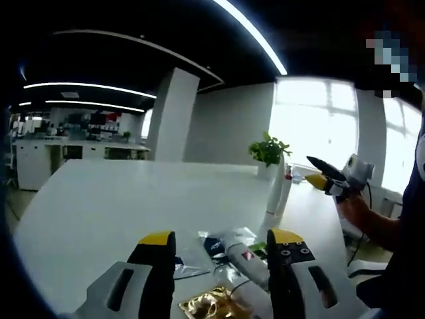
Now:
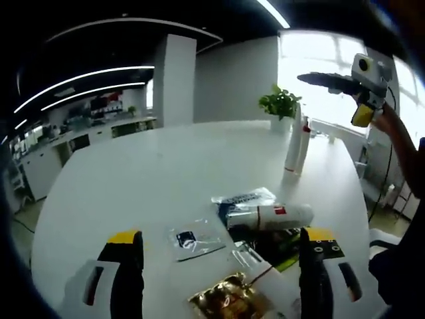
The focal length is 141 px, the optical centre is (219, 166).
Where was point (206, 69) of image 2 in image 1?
[204, 109]
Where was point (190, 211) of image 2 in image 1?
[179, 240]
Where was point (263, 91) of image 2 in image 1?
[254, 137]
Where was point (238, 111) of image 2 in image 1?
[228, 155]
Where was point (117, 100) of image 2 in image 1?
[115, 121]
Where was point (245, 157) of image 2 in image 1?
[231, 200]
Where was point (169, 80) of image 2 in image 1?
[167, 113]
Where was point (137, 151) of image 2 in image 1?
[130, 178]
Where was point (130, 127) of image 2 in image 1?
[122, 153]
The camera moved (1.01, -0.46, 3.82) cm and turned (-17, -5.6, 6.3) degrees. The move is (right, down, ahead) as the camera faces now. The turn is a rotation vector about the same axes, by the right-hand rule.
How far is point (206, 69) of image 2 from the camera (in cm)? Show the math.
Match in image 1: (204, 109)
Lens distortion: too large to triangulate
Estimated depth: about 290.3 cm
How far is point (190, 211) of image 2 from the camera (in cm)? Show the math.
Match in image 1: (179, 240)
Lens distortion: too large to triangulate
Estimated depth: about 21.6 cm
